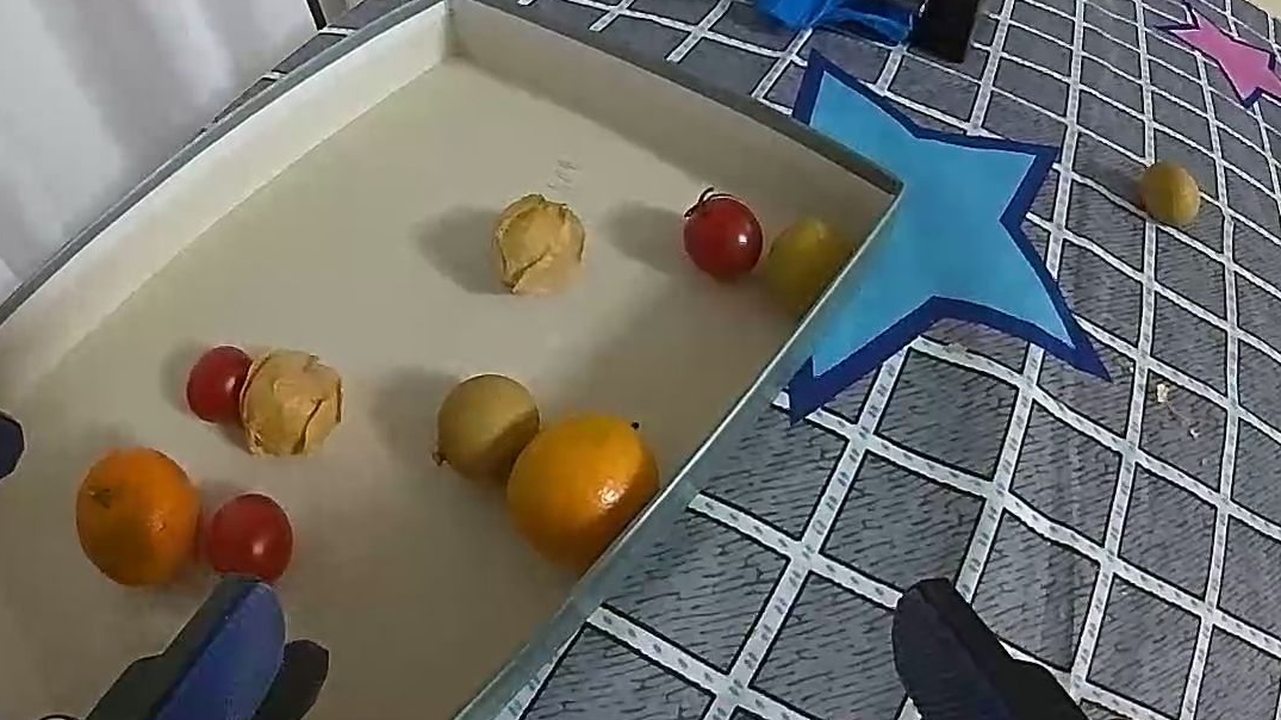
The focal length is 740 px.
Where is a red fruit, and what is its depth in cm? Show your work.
Position in the image: (719, 229)
Opposite edges: (691, 209), (755, 265)
Size in pixels = sqrt((755 - 691)^2 + (265 - 209)^2) = 85 px
Actual size ≈ 2.5 cm
Distance = focal length * actual size / size in pixels = 740 * 2.5 / 85 = 21.8 cm
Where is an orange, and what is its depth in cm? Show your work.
Position in the image: (586, 471)
Opposite edges: (526, 540), (632, 424)
Size in pixels = sqrt((632 - 526)^2 + (540 - 424)^2) = 157 px
Actual size ≈ 3.5 cm
Distance = focal length * actual size / size in pixels = 740 * 3.5 / 157 = 16.5 cm
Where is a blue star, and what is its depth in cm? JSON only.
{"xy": [950, 250], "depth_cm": 22.2}
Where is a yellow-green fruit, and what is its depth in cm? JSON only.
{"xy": [1169, 191], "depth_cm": 21.4}
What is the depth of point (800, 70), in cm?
27.9
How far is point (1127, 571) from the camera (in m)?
0.160
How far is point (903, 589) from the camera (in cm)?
16.8
